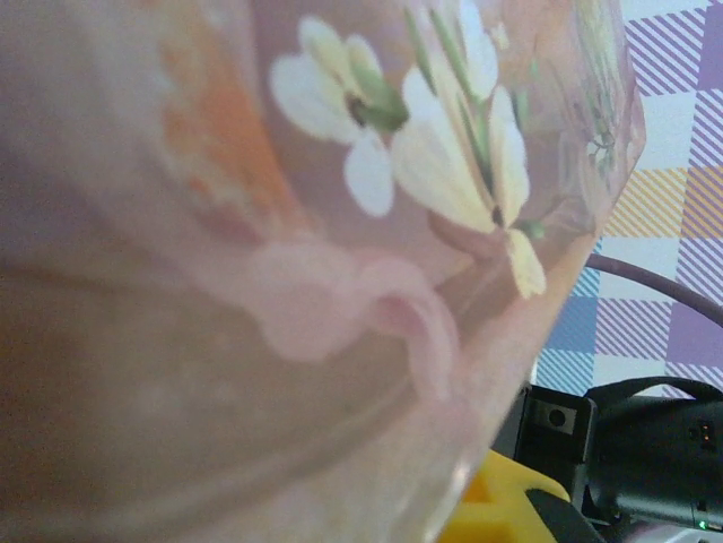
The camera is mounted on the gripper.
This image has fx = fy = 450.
Operator: does point (676, 224) sit further than 100 cm away from the lens
A. No
B. Yes
Robot: A.
Operator: does point (651, 419) sit further than 50 cm away from the lens
A. Yes
B. No
Robot: B.
Operator: does point (700, 232) sit further than 100 cm away from the lens
A. No
B. Yes
Robot: A.
